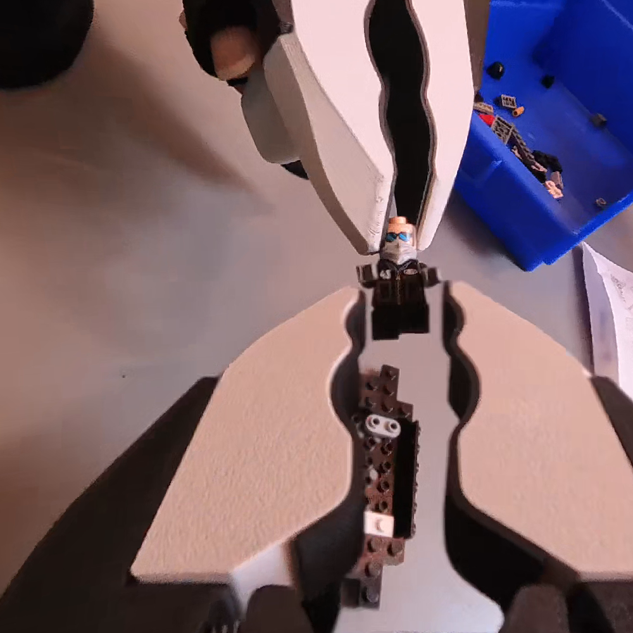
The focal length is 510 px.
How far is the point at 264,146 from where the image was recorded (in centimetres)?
16.6

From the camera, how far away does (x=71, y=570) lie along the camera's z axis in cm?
6.9

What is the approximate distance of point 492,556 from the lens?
6.6 centimetres

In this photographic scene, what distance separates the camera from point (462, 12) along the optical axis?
0.514 ft

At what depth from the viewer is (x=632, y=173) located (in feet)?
1.409

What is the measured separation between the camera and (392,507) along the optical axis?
201mm

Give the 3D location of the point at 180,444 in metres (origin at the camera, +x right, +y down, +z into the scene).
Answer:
(-0.020, 0.020, 0.085)

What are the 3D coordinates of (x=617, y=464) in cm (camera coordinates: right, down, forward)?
(4.6, 2.2, 7.0)

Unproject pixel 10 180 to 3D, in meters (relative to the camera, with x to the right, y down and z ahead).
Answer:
(-0.117, -0.054, 0.230)

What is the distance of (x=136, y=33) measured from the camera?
12.03 inches

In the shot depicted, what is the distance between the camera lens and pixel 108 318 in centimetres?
21.0

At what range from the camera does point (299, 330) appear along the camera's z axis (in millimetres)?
110
